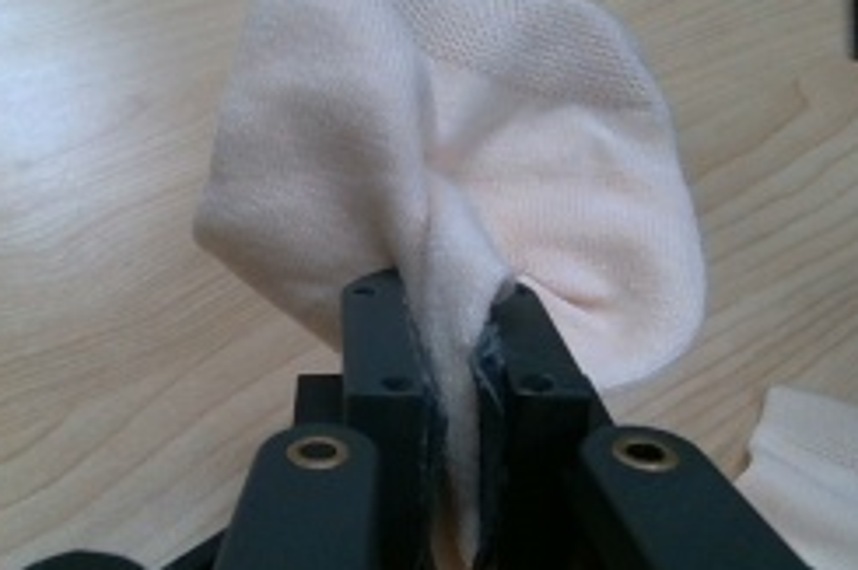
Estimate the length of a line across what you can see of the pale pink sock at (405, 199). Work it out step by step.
Physical size ≈ 6.4 cm
Opposite edges: (283, 306), (611, 22)
Size in the image = √((611 - 283)² + (306 - 22)²) = 434 px
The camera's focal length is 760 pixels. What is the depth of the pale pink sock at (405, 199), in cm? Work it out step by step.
Depth = focal length × physical size / size in the image = 760 × 6.4 / 434 = 11.2 cm
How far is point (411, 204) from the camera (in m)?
0.100
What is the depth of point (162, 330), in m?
0.181
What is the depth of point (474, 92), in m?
0.110
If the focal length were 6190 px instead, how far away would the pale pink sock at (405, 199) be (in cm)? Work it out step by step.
Depth = focal length × physical size / size in the image = 6190 × 6.4 / 434 = 91.3 cm
